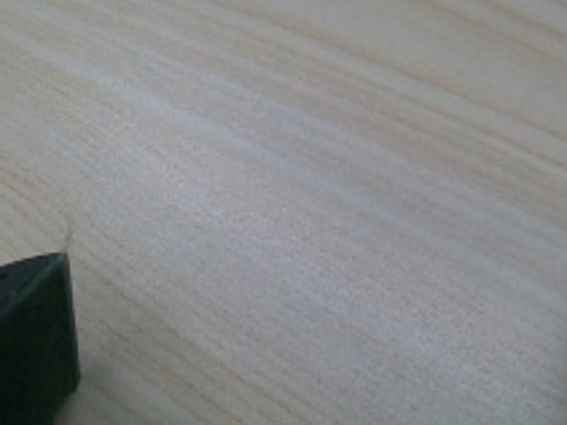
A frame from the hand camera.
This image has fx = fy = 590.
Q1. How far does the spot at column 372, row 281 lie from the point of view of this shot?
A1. Roughly 10.5 cm.

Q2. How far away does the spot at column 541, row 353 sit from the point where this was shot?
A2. The spot at column 541, row 353 sits about 9.8 cm away.

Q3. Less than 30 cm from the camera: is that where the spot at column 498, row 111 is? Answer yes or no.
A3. yes

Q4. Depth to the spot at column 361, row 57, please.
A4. Somewhere near 13.0 cm.

